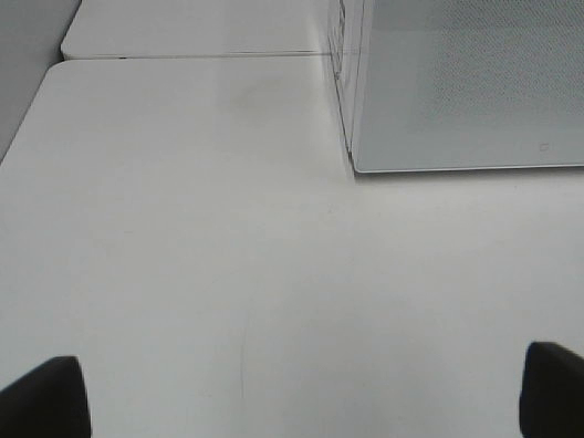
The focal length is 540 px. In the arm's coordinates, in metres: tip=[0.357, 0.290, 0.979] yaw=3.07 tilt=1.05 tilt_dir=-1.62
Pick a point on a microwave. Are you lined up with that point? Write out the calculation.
Microwave: pixel (449, 83)
Spot straight below the gripper: below the image
Offset right in the image ≈ 0.125 m
Offset up in the image ≈ 0.344 m
Image right, in the arm's axes = (cos(yaw), sin(yaw)) = (cos(3.07), sin(3.07)) = (-0.997, 0.072)
Image up, in the arm's axes = (-sin(yaw), cos(yaw)) = (-0.072, -0.997)
Move = offset right × image right + offset up × image up = 0.125 × (-0.997, 0.072) + 0.344 × (-0.072, -0.997) = (-0.149, -0.334) m
New position = tip + move = (0.357, 0.290) + (-0.149, -0.334) = (0.208, -0.044) m
Length of the move = √((-0.149)² + (-0.334)²) = 0.366 m
Lined up (within 0.02 m)? 0.366 ≥ 0.02, so no
